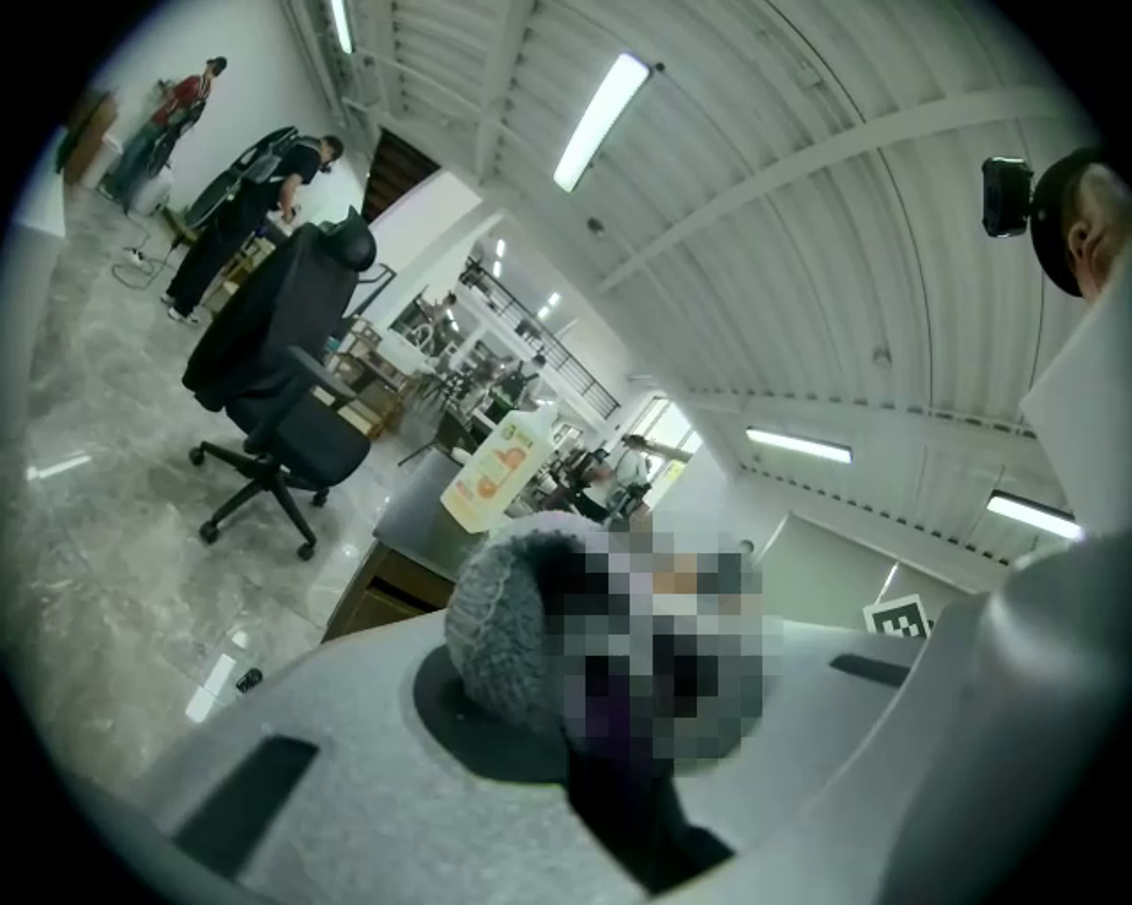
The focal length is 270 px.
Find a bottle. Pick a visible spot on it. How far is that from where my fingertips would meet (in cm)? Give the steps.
Where the fingertips would meet: pixel (595, 576), depth ≈ 11.0 cm
Bottle: pixel (478, 497), depth ≈ 45.2 cm
Ahead = object depth − fingertip depth = 45.2 − 11.0 = 34.2 cm
Right of the fingertips ≈ -18.2 cm
Down from the fingertips ≈ 2.5 cm
Total distance = √(ahead² + right² + down²) = √(34.2² + (-18.2)² + 2.5²) = 38.8 cm
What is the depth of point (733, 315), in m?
2.094
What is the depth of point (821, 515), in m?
3.054
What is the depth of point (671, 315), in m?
2.702
